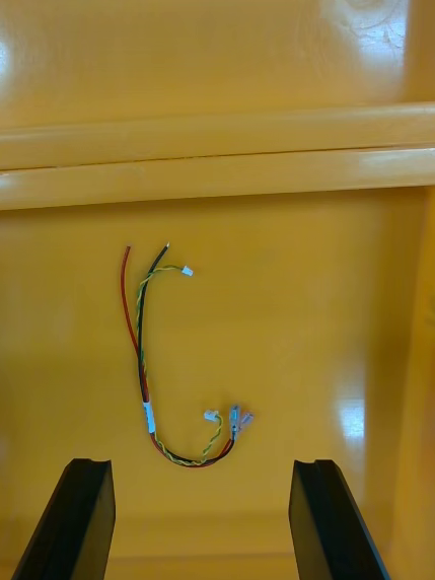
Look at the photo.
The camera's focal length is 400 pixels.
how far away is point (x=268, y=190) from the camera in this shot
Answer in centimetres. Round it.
about 16 centimetres

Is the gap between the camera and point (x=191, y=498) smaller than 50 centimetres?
yes

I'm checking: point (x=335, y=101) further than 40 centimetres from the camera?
no

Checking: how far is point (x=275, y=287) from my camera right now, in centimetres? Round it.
about 24 centimetres

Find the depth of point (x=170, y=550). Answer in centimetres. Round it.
about 30 centimetres

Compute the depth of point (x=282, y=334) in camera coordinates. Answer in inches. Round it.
about 10 inches

